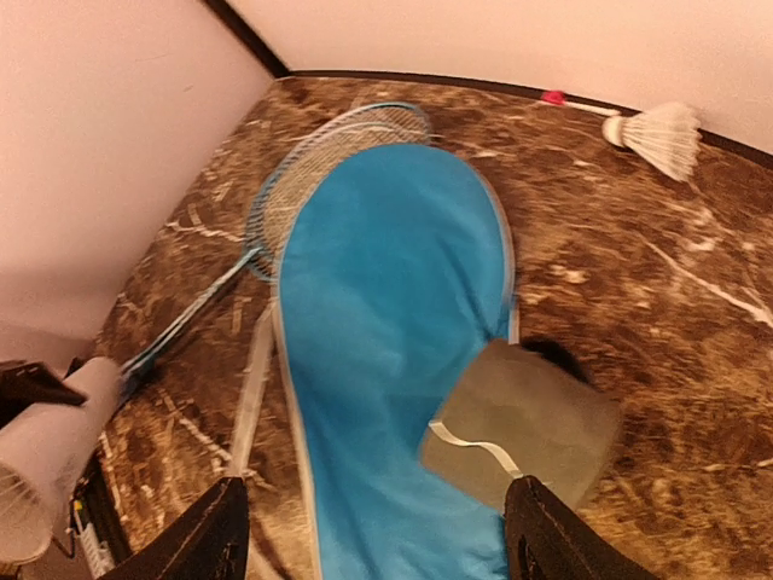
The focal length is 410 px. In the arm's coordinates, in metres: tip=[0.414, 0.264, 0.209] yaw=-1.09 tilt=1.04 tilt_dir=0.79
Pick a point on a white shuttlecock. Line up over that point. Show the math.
White shuttlecock: pixel (664, 135)
Where the gripper would land: (491, 499)
Gap right in the picture ~ 0.168 m
Gap up in the picture ~ 0.217 m
Picture right, in the arm's axes = (cos(yaw), sin(yaw)) = (cos(-1.09), sin(-1.09)) = (0.462, -0.887)
Picture up, in the arm's axes = (-sin(yaw), cos(yaw)) = (0.887, 0.462)
Move = gap right * picture right + gap up * picture up = 0.168 * (0.462, -0.887) + 0.217 * (0.887, 0.462) = (0.270, -0.049) m
Goal = tip + move = (0.414, 0.264) + (0.270, -0.049) = (0.684, 0.215) m
Distance to move = sqrt(0.270**2 + (-0.049)**2) = 0.274 m
Lined up before moving (within 0.02 m)? 0.274 >= 0.02, so no
